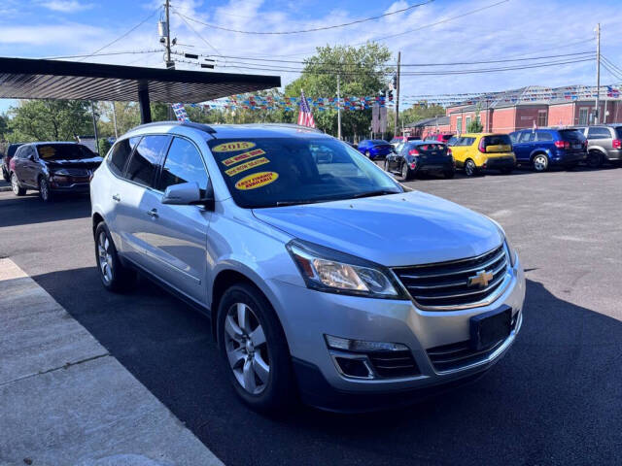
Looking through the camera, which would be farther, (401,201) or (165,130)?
(165,130)

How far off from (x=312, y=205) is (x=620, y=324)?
3064 millimetres

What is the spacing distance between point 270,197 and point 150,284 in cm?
297

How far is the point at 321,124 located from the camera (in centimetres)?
6638

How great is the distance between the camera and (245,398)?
117 inches

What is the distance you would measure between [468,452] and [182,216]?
248 cm

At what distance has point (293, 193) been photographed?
135 inches

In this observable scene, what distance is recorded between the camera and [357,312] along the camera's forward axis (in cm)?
238

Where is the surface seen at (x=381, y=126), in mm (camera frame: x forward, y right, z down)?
(33562, 4920, -7431)

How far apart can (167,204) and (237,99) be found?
2273 cm

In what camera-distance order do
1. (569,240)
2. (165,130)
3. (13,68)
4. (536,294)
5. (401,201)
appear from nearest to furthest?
(401,201), (165,130), (536,294), (569,240), (13,68)

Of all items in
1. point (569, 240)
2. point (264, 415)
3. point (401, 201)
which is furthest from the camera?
point (569, 240)

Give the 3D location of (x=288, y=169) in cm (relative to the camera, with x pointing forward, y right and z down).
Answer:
(368, -17, -49)

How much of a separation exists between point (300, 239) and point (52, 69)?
539 inches

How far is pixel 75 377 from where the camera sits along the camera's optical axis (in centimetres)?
346

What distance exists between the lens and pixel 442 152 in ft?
62.3

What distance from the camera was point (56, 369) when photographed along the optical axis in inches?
141

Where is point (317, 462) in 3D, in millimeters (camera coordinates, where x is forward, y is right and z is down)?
(2510, 33, 1200)

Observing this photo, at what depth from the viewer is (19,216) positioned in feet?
38.6

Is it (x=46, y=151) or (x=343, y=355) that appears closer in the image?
(x=343, y=355)

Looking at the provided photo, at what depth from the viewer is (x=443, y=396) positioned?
3176 millimetres

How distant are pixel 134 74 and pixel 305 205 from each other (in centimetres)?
1390

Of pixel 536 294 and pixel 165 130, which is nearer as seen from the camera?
pixel 165 130
